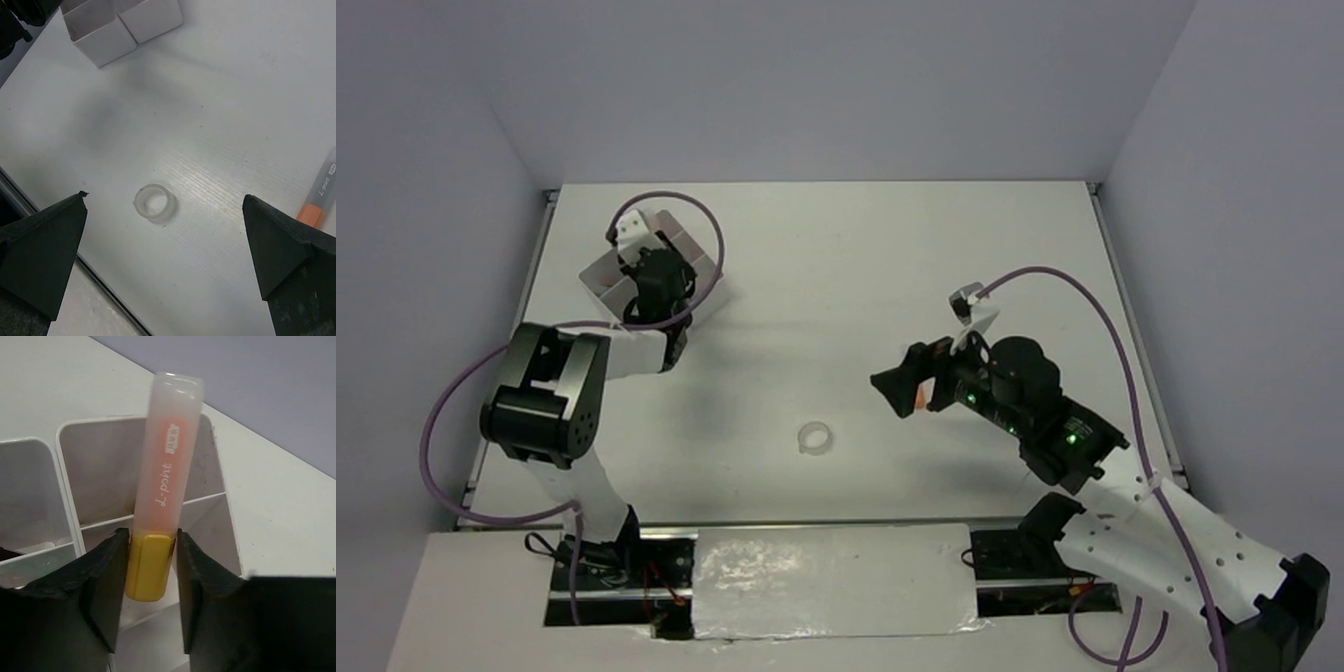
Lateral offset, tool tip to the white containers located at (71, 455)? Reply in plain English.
Close to 1.7 inches left.

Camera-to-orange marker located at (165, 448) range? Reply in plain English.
4.8 inches or so.

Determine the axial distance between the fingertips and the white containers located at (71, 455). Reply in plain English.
Still 1.3 inches.

